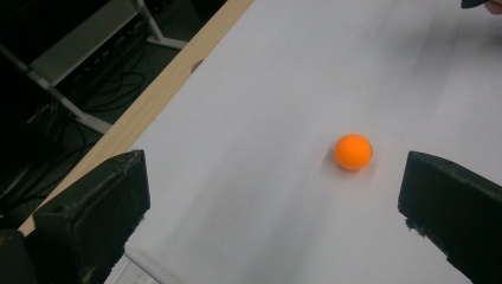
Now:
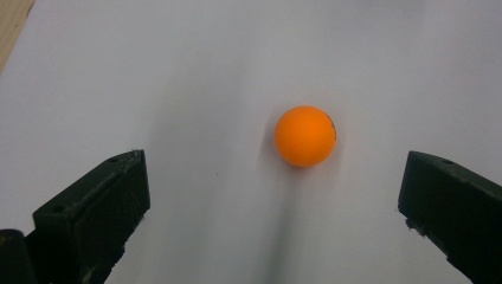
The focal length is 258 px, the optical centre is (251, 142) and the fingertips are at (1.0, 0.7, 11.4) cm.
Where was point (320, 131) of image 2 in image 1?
[361, 148]
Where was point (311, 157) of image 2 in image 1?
[354, 164]
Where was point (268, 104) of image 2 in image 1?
[330, 137]
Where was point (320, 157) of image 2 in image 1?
[360, 165]
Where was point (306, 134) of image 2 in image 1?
[353, 148]
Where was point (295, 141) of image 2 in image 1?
[345, 151]
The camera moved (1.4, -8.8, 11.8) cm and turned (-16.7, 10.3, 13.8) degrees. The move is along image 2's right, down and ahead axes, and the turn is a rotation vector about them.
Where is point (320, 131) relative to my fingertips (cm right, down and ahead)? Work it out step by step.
Match in image 1: (361, 148)
Lens distortion: small
Corrected for the turn = (361, 148) rotated by (16.7, -10.3, -13.8) degrees = (303, 52)
Shift in y = 52 - 131 = -79 px
Pixels from centre = 52 - 142 = -90 px
Depth = (focal length * move down - pixels from centre * move ahead) / shift = (258 * (-8.8) - (-90) * 11.8) / (-79) = (-2270.4 - (-1062)) / (-79) = -1208.4 / (-79) = 15.3 cm
Right of the camera = (x - centre x) * depth / focal length = (320 - 251) * 15.3 / 258 = 4.1 cm
Down from the camera = (y - centre y) * depth / focal length = (131 - 142) * 15.3 / 258 = -0.7 cm
From the fingertips = (right, down, depth) - fingertips = (4.1, -0.7, 15.3) - (1.0, 0.7, 11.4) = (3.1, -1.4, 3.9) cm
Would closing now pinch that exact spot? no
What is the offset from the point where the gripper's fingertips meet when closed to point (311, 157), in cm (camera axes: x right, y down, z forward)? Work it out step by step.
Match in image 1: (354, 164)
Lens distortion: small
Corrected for the turn = (354, 164) rotated by (16.7, -10.3, -13.8) degrees = (299, 70)
Shift in y = 70 - 157 = -87 px
Pixels from centre = 70 - 142 = -72 px
Depth = (focal length * move down - pixels from centre * move ahead) / shift = (258 * (-8.8) - (-72) * 11.8) / (-87) = (-2270.4 - (-849.6)) / (-87) = -1420.8 / (-87) = 16.3 cm
Right of the camera = (x - centre x) * depth / focal length = (311 - 251) * 16.3 / 258 = 3.8 cm
Down from the camera = (y - centre y) * depth / focal length = (157 - 142) * 16.3 / 258 = 0.9 cm
From the fingertips = (right, down, depth) - fingertips = (3.8, 0.9, 16.3) - (1.0, 0.7, 11.4) = (2.8, 0.2, 4.9) cm
Would closing now pinch that exact spot? no
